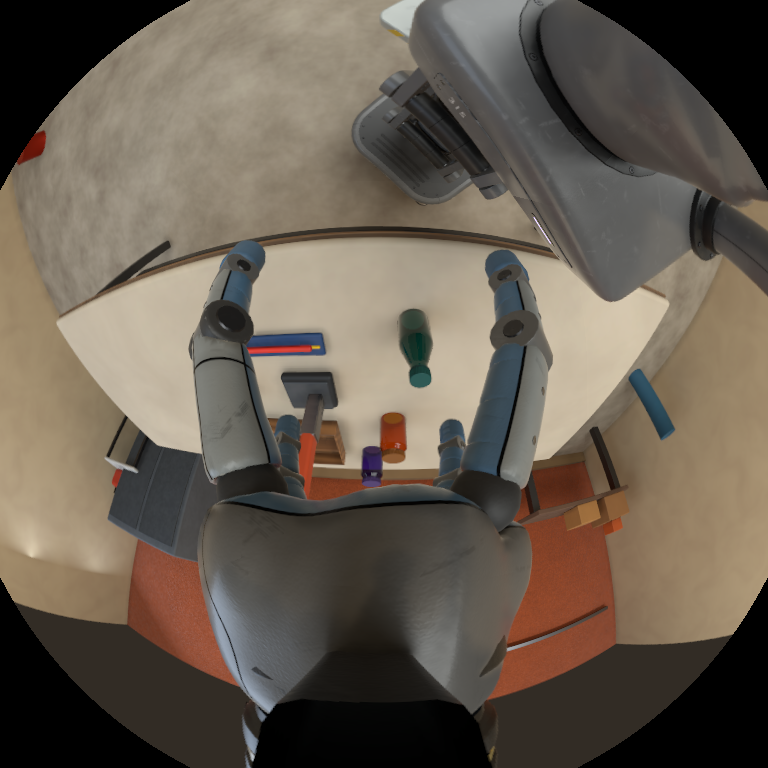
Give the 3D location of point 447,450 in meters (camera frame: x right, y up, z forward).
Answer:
(0.035, -0.037, 0.137)

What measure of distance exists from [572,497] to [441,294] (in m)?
3.62

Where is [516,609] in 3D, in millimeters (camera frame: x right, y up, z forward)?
(30, -52, 38)

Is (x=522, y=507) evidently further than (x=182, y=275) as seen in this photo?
Yes

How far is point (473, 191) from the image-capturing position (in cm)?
88.0

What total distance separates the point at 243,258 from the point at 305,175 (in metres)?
1.18

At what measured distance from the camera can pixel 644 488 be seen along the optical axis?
1686mm

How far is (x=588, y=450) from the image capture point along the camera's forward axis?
2.84 meters

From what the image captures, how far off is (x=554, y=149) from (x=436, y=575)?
191 mm

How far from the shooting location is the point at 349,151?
2.498ft

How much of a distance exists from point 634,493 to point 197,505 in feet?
15.27

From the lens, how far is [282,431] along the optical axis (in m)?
0.14

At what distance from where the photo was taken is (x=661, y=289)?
1032mm

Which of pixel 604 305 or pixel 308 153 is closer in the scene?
pixel 604 305

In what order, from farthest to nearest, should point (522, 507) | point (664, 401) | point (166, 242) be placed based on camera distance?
point (522, 507) > point (664, 401) > point (166, 242)

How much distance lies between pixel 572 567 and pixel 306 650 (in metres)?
3.70

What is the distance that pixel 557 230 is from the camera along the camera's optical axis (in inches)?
5.13

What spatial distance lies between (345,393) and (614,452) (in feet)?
11.72

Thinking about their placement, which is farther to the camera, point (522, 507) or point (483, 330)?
point (522, 507)

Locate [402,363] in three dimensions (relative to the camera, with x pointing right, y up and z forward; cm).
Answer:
(4.2, 4.6, 58.2)

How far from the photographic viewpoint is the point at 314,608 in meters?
0.02

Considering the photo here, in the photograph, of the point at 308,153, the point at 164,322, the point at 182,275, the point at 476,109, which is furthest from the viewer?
the point at 308,153

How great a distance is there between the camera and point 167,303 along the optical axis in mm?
429
